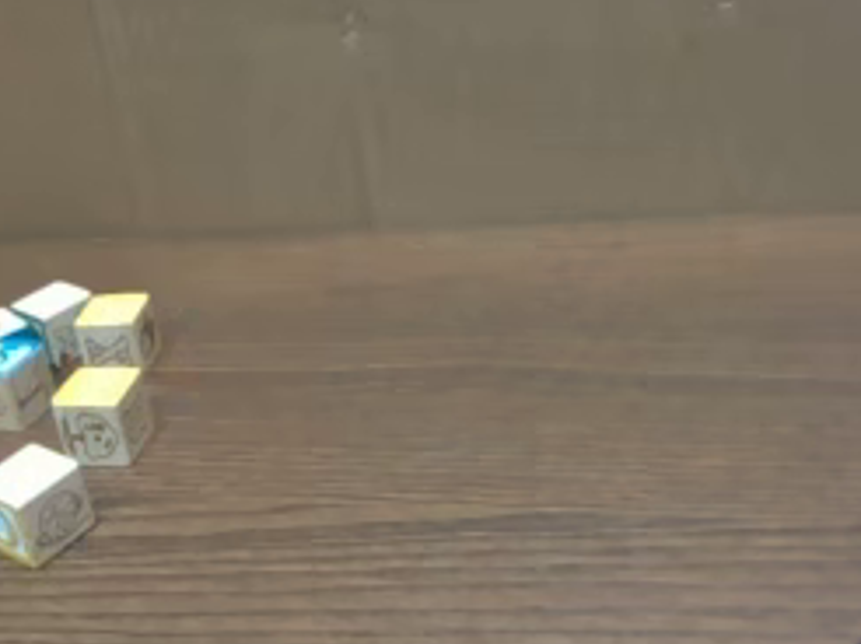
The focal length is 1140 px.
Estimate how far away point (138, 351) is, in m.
0.533
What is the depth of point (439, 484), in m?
0.425
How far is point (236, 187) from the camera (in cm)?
67.7
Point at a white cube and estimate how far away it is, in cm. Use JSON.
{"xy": [36, 505], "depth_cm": 41.1}
